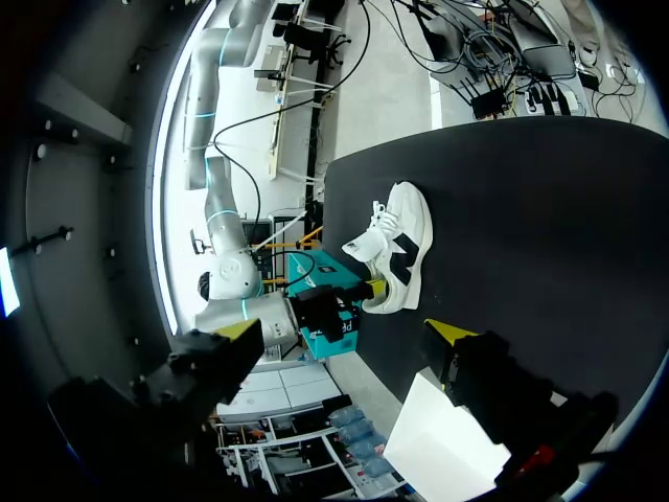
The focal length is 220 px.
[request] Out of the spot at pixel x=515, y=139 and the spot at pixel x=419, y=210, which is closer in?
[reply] spot at pixel x=515, y=139
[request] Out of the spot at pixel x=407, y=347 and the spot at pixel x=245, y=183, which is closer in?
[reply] spot at pixel x=407, y=347
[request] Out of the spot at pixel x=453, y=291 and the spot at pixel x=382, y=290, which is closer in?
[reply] spot at pixel x=453, y=291
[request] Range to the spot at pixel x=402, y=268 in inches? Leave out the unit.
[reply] 17.1
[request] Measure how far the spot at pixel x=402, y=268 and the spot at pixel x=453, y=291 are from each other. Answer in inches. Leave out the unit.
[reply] 4.5
